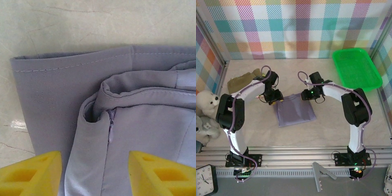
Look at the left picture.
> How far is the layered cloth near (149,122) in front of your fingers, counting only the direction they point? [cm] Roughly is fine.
approx. 5 cm
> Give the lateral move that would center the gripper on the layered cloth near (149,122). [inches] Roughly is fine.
2 in right
